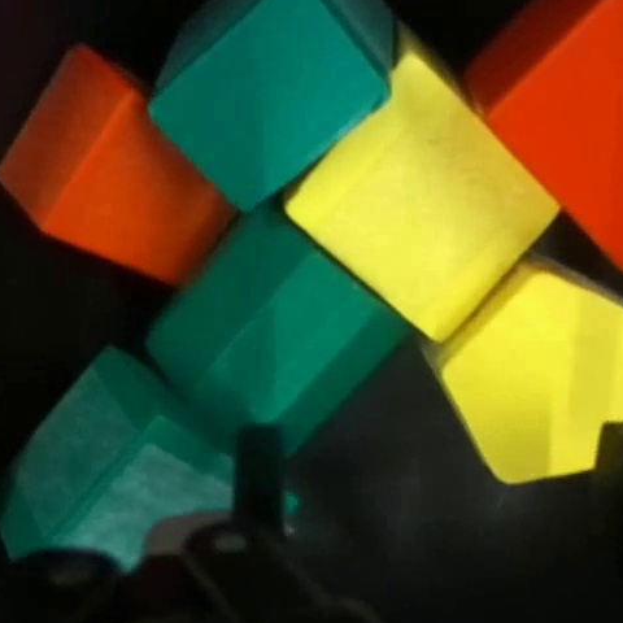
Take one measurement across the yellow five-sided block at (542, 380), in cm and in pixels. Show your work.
Physical span ≈ 3.8 cm
Edges: (476, 447), (622, 301)
Span in pixels = √((622 − 476)² + (447 − 301)²) = 206 px
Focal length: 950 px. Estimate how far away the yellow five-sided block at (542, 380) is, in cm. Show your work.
Distance = focal length × physical span / span in pixels = 950 × 3.8 / 206 = 17.5 cm
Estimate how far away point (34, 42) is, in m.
0.161
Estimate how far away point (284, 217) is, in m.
0.178
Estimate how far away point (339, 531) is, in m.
0.226
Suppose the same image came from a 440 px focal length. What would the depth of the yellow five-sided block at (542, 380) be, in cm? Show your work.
Distance = focal length × physical span / span in pixels = 440 × 3.8 / 206 = 8.1 cm
